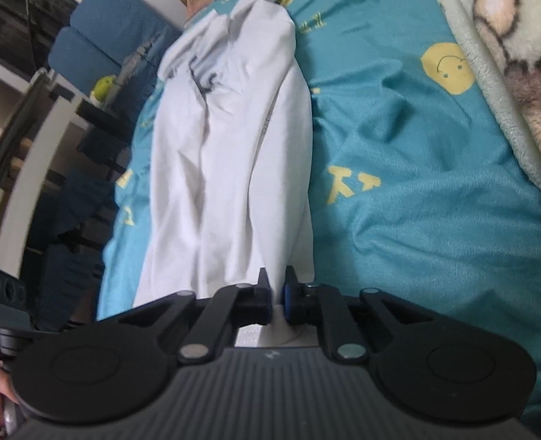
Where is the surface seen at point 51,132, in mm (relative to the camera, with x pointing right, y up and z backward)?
(-714, 274, -623)

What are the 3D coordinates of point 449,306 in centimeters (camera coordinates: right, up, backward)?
(10.2, -5.1, -12.4)

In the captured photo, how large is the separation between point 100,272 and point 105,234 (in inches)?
15.94

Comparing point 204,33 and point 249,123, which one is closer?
point 249,123

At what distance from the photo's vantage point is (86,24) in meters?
0.896

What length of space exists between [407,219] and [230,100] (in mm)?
268

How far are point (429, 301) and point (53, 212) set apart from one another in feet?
4.635

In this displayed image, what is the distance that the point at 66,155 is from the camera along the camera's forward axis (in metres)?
1.241

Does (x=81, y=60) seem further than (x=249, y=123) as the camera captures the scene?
Yes

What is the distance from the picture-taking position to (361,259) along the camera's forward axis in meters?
0.171

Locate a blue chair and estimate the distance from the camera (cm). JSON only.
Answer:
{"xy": [99, 54], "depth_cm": 106.2}

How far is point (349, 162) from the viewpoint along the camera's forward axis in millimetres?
194

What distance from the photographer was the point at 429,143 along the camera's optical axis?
0.570ft

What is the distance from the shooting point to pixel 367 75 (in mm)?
212

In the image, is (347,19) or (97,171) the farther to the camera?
(97,171)

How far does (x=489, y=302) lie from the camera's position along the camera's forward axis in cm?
11.2

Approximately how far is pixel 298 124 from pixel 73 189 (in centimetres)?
133.5

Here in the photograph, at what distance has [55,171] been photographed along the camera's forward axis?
1.200 m
